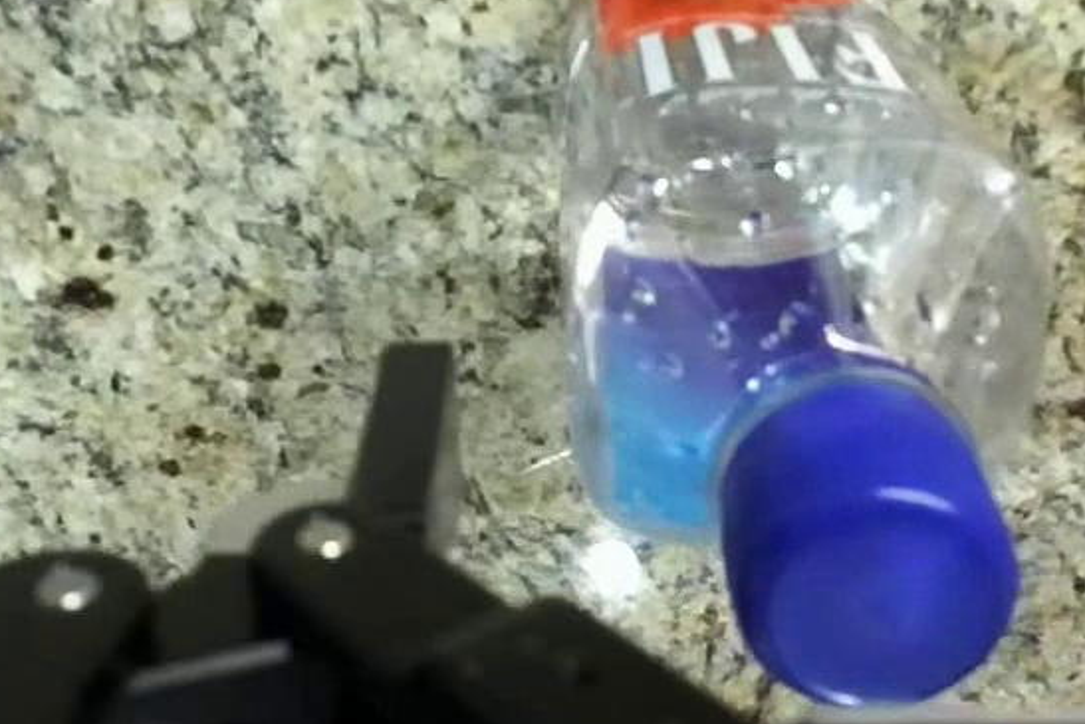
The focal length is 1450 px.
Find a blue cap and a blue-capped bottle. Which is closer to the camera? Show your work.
Blue cap: at (865, 542), depth: about 14.6 cm
Blue-capped bottle: at (804, 250), depth: about 18.4 cm
Comparison: 14.6 < 18.4
Closer to the camera: blue cap
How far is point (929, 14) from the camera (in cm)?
30.8
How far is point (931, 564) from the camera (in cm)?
14.6
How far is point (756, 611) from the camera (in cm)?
15.1
